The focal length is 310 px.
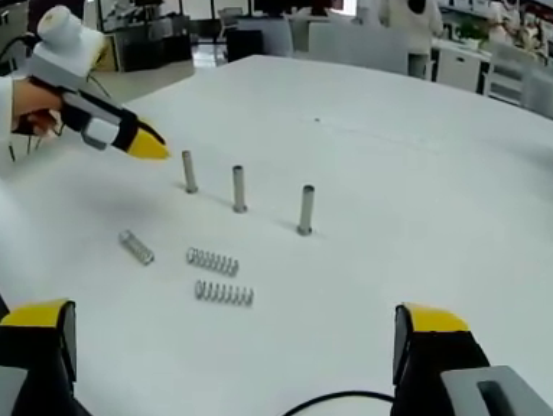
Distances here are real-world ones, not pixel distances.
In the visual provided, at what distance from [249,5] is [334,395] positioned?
20.285 feet

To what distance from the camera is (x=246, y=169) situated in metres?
0.440

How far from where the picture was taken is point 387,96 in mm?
760

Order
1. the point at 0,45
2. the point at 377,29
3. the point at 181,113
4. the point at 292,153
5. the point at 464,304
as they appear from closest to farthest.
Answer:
the point at 464,304, the point at 292,153, the point at 181,113, the point at 377,29, the point at 0,45

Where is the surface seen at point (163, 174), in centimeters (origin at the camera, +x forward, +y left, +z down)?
(42.7, 16.5, -4.9)

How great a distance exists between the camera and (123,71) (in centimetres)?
403.5

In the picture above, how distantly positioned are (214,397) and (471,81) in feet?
10.067

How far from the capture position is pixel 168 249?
0.309 meters

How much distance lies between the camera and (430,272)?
0.952ft

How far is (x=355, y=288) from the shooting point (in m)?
0.278

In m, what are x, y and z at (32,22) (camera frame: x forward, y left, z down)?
(0.503, 0.638, -0.488)

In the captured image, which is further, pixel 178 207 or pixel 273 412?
pixel 178 207

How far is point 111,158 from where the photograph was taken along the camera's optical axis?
1.522 feet

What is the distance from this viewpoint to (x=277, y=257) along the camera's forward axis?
1.010 ft

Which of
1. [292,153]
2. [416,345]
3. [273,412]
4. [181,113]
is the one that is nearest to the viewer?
[416,345]

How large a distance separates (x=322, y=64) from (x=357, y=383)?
1.088 metres

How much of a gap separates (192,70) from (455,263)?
14.510ft

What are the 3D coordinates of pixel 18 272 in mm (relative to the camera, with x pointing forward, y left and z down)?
(251, 288, 85)

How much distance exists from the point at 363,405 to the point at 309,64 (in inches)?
42.95

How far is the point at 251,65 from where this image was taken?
1.019 meters

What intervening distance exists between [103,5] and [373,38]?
5854 mm

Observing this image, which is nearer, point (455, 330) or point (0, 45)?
point (455, 330)
